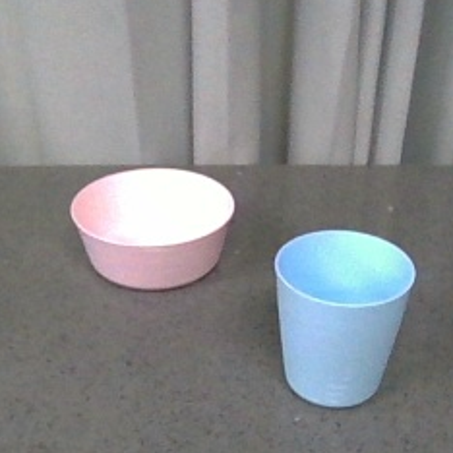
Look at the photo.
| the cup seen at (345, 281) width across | 6.7 centimetres. |
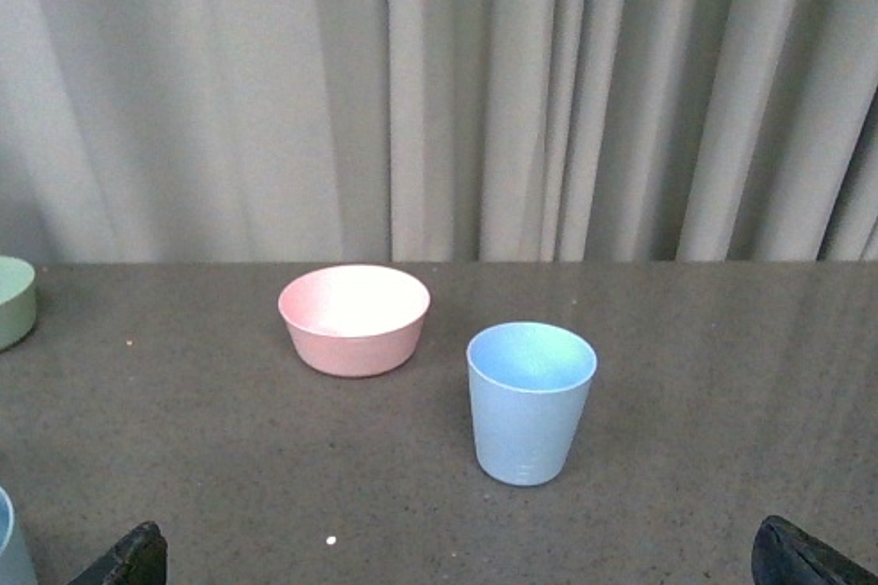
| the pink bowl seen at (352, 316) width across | 11.5 centimetres. |
